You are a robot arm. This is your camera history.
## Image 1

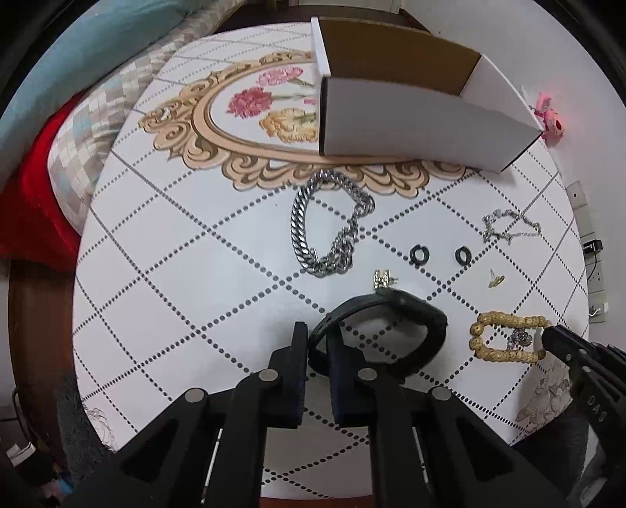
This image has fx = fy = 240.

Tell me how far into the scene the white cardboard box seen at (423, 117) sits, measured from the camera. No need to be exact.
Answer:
Maybe 12 cm.
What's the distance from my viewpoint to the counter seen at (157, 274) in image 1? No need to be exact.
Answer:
Its depth is about 14 cm.
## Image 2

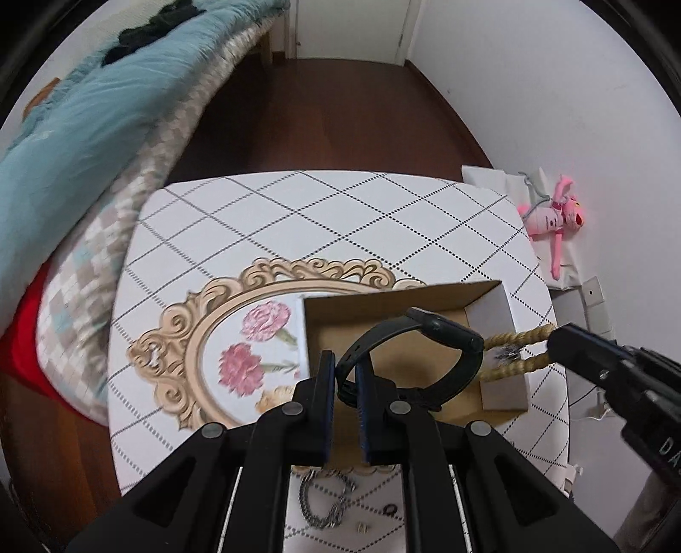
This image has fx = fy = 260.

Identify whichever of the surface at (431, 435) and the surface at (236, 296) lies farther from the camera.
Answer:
The more distant is the surface at (236, 296).
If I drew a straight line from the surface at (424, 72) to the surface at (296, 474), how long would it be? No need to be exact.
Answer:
Just about 210 cm.
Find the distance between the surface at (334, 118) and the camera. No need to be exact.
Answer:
About 106 cm.
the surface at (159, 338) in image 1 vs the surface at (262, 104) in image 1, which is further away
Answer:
the surface at (262, 104) in image 1
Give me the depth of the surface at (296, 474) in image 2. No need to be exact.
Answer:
Maybe 19 cm.
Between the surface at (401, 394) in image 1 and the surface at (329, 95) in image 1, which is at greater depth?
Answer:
I'd go with the surface at (329, 95) in image 1.
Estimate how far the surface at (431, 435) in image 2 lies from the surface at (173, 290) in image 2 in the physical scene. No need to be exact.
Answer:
It's about 27 cm.
